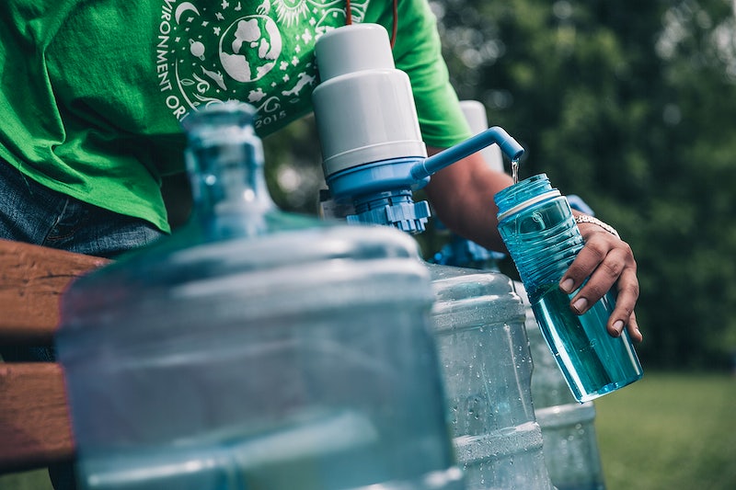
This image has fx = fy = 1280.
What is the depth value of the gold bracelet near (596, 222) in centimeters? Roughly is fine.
122 centimetres
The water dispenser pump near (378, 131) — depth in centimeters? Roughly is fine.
117 centimetres
